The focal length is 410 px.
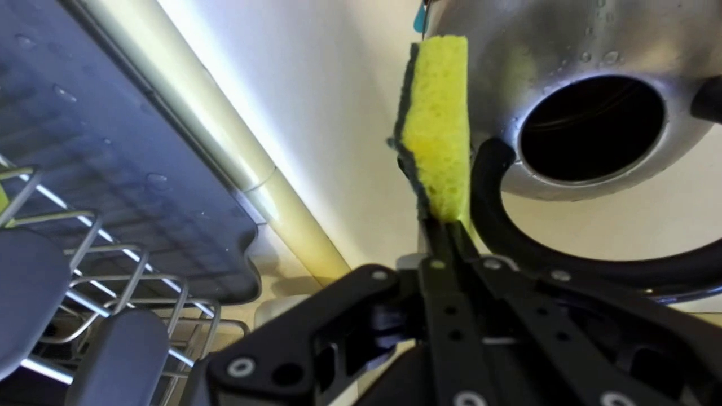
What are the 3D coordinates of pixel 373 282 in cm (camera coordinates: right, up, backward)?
(0.3, -2.2, -11.6)

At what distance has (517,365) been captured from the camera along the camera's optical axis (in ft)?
0.290

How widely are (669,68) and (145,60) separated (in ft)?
0.814

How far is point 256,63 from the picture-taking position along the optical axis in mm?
235

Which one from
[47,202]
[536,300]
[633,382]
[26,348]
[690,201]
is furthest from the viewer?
[690,201]

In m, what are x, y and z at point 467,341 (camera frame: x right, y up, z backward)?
(0.022, -0.029, -0.086)

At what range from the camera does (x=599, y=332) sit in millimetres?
110

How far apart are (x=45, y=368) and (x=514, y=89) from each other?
10.15 inches

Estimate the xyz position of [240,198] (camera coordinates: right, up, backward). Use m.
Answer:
(-0.072, 0.003, -0.241)

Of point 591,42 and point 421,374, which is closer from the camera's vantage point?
point 421,374

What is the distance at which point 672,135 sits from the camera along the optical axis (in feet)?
0.731

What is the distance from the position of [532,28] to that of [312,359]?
0.212 meters

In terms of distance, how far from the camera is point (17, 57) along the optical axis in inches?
6.98

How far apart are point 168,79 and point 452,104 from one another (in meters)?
0.139

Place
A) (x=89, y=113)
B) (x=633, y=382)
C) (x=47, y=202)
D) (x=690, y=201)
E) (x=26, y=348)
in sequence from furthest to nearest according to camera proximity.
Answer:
(x=690, y=201)
(x=47, y=202)
(x=89, y=113)
(x=26, y=348)
(x=633, y=382)

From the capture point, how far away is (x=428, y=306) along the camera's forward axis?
98 mm

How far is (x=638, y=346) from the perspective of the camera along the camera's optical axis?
101 millimetres

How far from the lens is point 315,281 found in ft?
1.090

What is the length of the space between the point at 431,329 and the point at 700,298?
11.9cm

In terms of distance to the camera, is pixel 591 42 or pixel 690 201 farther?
pixel 690 201

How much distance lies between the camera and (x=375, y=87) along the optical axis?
354 millimetres

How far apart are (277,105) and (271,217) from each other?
0.251ft

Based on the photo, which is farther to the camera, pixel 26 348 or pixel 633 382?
pixel 26 348
